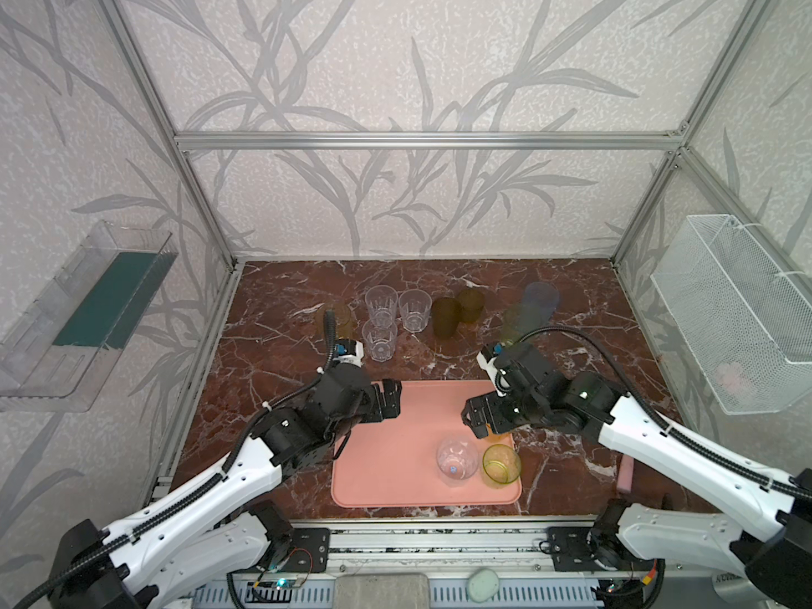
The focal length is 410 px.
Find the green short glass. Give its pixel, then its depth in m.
(501, 464), 0.844 m
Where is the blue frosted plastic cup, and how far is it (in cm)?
(540, 301), 100.7 cm
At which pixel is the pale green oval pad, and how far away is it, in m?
(483, 584), 0.698 m
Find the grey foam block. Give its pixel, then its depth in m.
(359, 599), 0.679 m
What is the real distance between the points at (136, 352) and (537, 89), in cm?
104.4
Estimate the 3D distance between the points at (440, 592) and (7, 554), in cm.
66.5
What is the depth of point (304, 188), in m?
1.099
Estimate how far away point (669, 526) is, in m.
0.568
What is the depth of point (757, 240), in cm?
75.6
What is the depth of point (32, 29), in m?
0.623
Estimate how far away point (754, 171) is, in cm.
80.2
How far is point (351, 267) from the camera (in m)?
1.224
